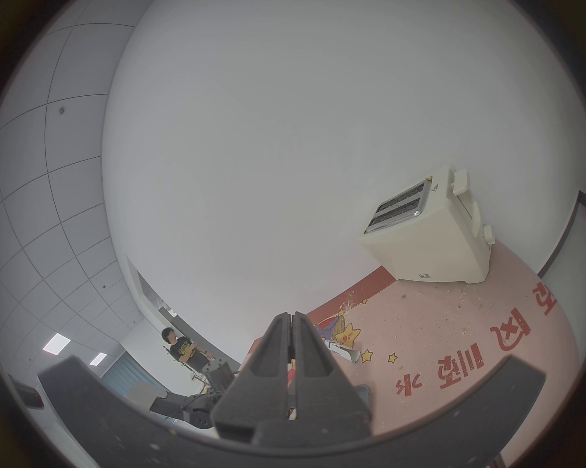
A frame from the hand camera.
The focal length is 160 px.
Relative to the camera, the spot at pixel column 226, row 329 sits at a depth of 98.4 cm.
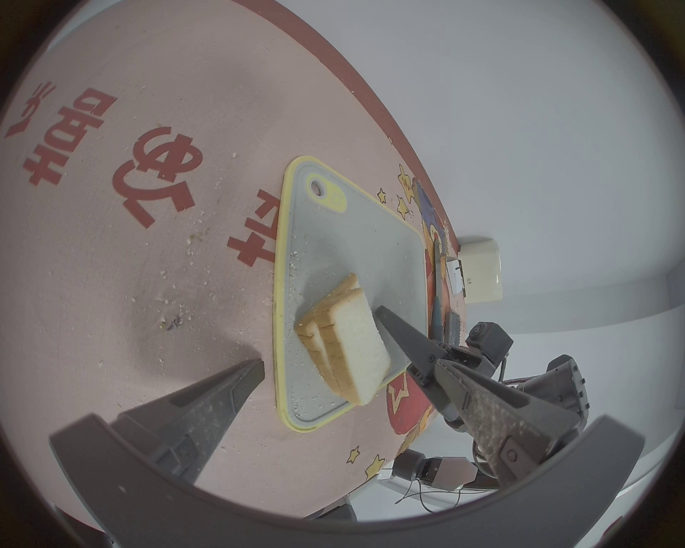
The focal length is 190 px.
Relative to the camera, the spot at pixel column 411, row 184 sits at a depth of 30.6 cm.
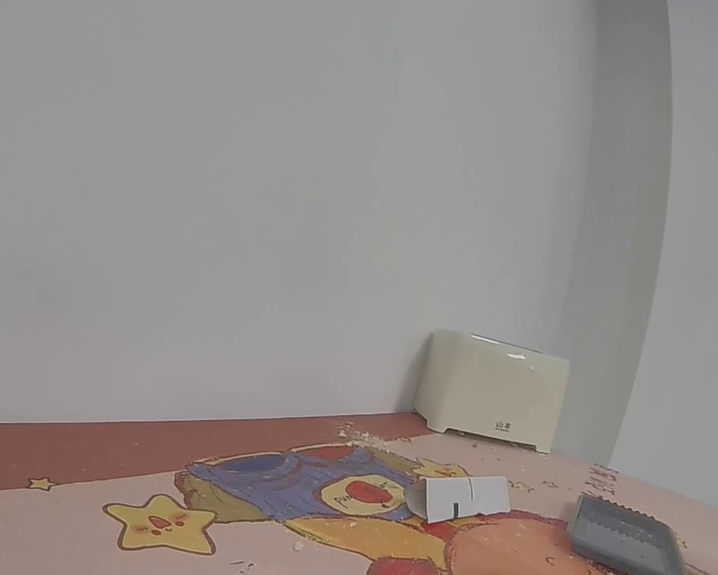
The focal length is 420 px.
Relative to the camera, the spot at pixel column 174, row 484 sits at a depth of 23.2 cm.
